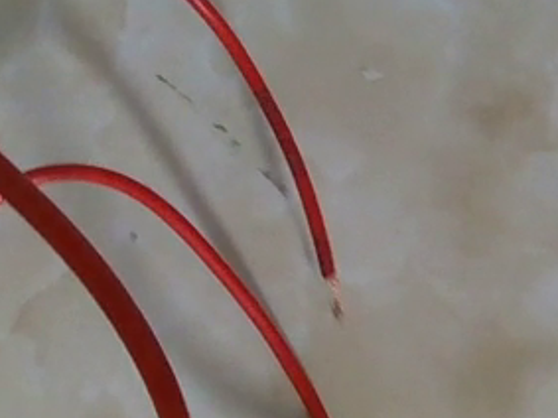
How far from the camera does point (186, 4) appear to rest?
183 mm

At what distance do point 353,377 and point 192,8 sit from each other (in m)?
0.091

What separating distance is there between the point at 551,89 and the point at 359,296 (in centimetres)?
8.6

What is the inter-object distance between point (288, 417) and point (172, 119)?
2.66 inches

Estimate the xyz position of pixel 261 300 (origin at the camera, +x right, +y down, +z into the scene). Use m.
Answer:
(-0.003, 0.019, 0.159)

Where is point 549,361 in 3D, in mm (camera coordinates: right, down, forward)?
(62, 35, 173)

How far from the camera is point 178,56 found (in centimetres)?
17.7

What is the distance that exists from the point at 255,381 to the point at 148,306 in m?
0.025

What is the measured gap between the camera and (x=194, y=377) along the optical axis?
14.9 cm

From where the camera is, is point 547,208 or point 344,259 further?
point 547,208

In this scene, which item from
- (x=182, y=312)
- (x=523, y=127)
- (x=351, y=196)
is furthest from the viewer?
(x=523, y=127)

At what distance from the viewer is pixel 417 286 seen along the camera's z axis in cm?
17.1

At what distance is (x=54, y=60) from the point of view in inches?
6.60

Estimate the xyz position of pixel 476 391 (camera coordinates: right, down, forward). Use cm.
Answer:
(4.3, 4.0, 16.4)

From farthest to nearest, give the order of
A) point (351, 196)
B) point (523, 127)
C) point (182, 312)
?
1. point (523, 127)
2. point (351, 196)
3. point (182, 312)

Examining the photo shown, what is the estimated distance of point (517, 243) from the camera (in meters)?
0.183

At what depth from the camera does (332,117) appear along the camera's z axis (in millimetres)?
182

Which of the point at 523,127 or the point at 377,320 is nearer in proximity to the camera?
the point at 377,320

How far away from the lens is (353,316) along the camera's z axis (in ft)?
0.537

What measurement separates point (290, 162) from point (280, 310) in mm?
34

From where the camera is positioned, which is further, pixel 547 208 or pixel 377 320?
pixel 547 208

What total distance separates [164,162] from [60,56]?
32 millimetres

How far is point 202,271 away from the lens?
0.158 m
